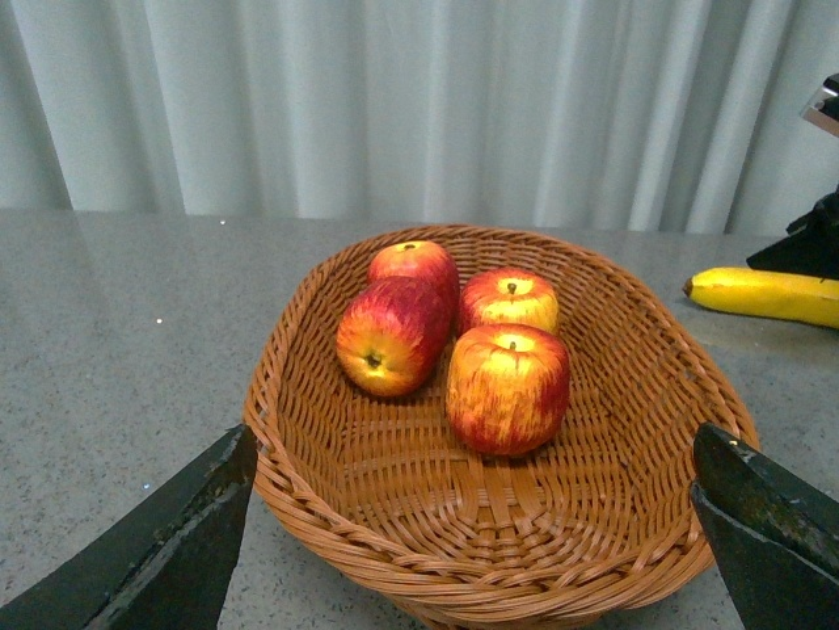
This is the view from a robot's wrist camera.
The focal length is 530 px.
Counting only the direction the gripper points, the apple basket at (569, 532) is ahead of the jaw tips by 3.4 inches.
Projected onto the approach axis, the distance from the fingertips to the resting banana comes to 12.9 inches.
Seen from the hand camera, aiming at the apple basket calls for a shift down.
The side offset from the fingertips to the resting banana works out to 10.4 inches right.
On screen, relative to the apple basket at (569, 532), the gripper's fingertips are higher.
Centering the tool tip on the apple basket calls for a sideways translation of 2.4 inches right.
